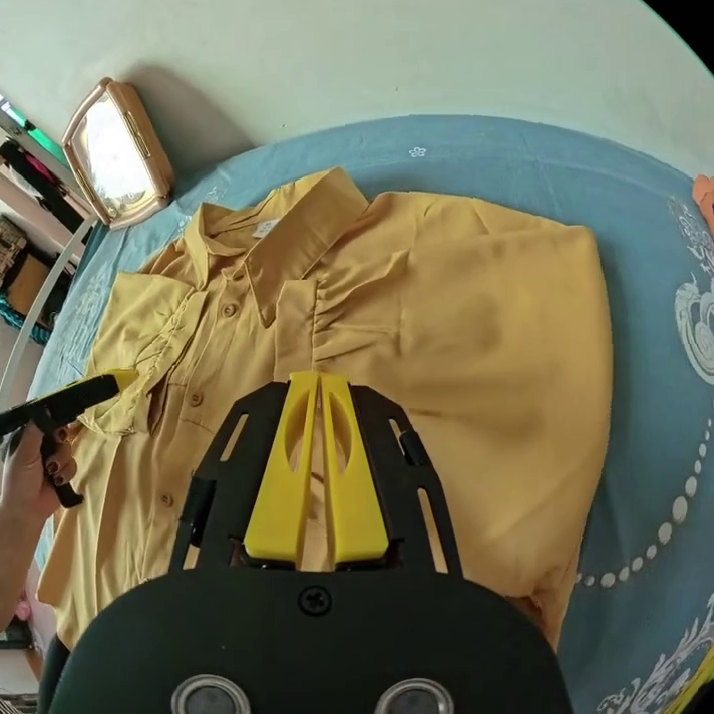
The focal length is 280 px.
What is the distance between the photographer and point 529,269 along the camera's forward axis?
172 mm

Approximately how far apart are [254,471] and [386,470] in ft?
0.12

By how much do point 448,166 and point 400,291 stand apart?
0.17 meters

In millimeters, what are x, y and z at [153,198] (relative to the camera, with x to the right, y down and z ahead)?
(-406, -346, 433)

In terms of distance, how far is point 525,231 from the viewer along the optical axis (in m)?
0.18

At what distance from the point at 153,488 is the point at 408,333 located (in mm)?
255

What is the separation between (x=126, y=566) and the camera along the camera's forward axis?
0.530 feet

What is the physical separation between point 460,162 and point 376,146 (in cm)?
11.3

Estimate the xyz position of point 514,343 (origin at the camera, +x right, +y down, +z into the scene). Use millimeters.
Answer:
(99, -10, 162)

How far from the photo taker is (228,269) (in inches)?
10.79

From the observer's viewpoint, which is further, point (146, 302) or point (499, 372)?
point (146, 302)

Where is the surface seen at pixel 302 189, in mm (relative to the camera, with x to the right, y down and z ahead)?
(-52, -179, 266)

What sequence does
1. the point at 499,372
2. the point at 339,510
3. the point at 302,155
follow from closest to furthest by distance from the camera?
the point at 339,510, the point at 499,372, the point at 302,155

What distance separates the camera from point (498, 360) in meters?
0.16

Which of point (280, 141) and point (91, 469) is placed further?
point (280, 141)

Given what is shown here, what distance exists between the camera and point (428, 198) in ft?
0.72

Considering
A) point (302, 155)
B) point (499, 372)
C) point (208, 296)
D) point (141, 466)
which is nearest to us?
point (499, 372)

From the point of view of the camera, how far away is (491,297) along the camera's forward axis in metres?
0.18

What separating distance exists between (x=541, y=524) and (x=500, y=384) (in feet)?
0.27

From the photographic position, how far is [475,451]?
0.475 ft

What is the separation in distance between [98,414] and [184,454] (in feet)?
0.61

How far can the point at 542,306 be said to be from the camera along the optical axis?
162 mm
